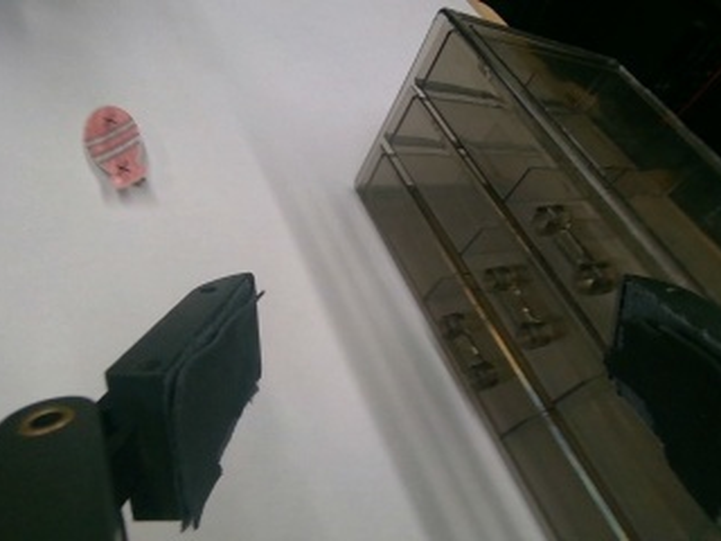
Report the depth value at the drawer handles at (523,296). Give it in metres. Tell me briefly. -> It's about 0.184 m away.
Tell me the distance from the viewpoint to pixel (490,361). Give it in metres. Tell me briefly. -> Roughly 0.201 m from the viewpoint.
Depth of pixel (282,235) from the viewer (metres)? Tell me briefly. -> I'd estimate 0.234 m.
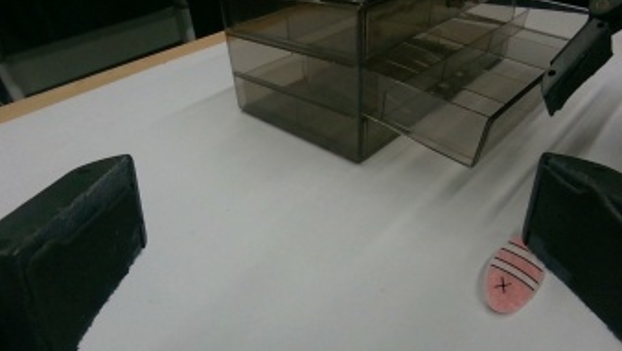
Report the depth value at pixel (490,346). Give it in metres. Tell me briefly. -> It's about 0.166 m away.
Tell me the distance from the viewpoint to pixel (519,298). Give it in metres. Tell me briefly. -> Roughly 0.182 m from the viewpoint.
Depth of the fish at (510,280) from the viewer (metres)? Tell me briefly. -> I'd estimate 0.186 m.
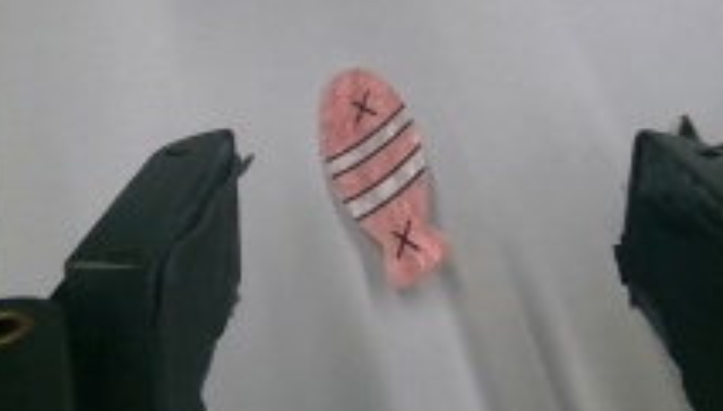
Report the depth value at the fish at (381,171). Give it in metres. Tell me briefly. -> It's about 0.168 m away.
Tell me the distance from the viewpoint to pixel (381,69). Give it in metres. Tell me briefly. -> Roughly 0.188 m from the viewpoint.
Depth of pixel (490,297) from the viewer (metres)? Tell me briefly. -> I'd estimate 0.167 m.
